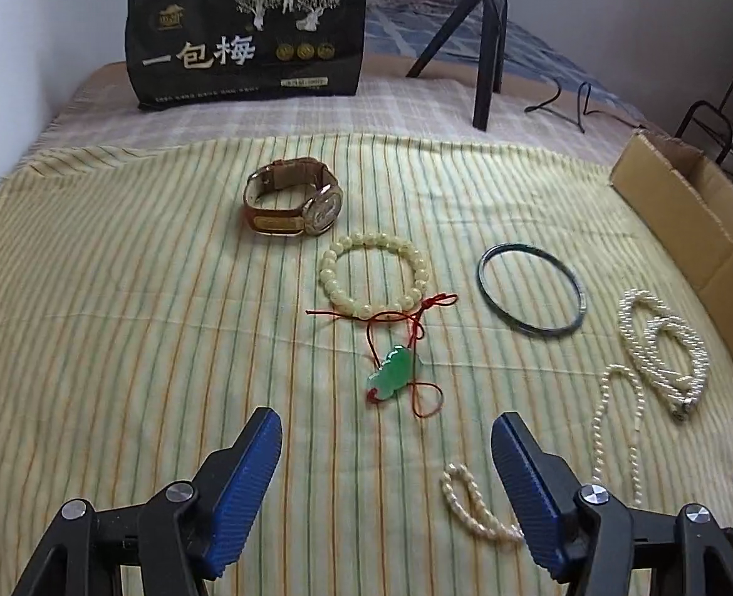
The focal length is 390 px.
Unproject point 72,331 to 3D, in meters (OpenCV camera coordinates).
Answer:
(-0.153, 0.015, 0.157)

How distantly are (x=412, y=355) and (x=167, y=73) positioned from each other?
345 mm

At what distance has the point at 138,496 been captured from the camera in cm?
12.0

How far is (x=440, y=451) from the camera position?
150 mm

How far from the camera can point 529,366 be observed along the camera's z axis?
0.180 meters

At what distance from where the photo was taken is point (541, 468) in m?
0.082

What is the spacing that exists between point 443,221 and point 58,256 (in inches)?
9.80

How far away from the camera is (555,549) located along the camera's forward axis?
5.9 centimetres

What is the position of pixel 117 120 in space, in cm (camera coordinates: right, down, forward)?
(-25.2, -18.1, 30.0)

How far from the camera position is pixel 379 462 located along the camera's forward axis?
144mm

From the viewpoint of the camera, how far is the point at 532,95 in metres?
0.451

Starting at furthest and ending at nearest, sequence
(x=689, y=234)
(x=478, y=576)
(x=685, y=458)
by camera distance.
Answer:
(x=689, y=234)
(x=685, y=458)
(x=478, y=576)

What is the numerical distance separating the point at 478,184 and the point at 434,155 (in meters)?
0.047

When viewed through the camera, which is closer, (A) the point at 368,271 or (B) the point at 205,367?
(B) the point at 205,367

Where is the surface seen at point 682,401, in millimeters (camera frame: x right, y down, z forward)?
(187, 59, 165)

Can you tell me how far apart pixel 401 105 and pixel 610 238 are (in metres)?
0.234

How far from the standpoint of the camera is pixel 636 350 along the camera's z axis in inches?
7.48

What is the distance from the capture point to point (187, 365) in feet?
0.520

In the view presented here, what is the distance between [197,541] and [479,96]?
0.415m

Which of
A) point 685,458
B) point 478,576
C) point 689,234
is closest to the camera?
point 478,576

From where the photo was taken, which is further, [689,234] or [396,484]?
[689,234]

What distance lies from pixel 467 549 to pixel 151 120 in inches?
15.84

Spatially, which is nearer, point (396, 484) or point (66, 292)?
point (396, 484)
